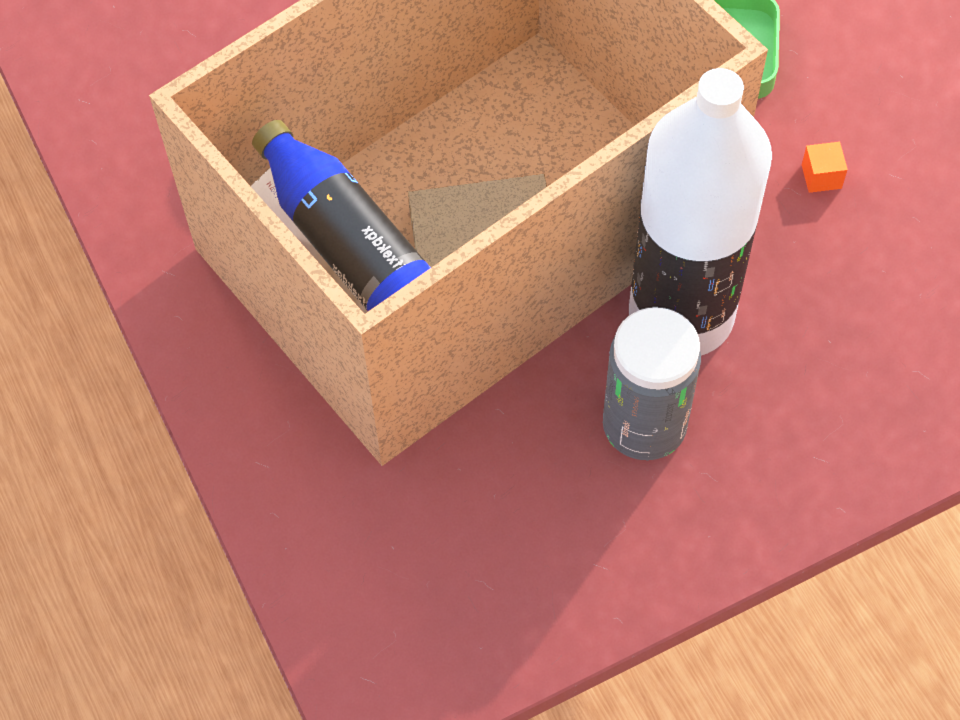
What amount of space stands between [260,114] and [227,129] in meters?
0.032

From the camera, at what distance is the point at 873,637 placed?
2256 mm

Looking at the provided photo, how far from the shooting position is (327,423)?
4.713 ft

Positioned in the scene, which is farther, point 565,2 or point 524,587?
point 565,2

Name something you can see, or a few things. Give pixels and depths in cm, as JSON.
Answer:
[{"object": "cube", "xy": [824, 167], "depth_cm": 150.8}, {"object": "jar", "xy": [651, 383], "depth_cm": 129.8}]

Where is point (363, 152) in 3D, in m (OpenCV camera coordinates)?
(-0.101, -0.181, 1.554)

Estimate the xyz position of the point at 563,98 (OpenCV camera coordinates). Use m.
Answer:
(0.074, -0.231, 1.577)

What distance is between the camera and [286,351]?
145.8 cm

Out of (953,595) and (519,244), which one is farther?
(953,595)

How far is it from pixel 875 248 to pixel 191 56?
62.8cm

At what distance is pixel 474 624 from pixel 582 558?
0.324ft

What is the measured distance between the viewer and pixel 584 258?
1386mm

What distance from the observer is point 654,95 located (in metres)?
1.497

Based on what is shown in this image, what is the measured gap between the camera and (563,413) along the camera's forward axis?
143.7cm

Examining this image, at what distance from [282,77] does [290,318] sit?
19.0cm

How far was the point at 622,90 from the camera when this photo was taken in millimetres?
1541

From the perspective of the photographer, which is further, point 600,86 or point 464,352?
point 600,86

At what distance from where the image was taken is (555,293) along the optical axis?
1.398 metres
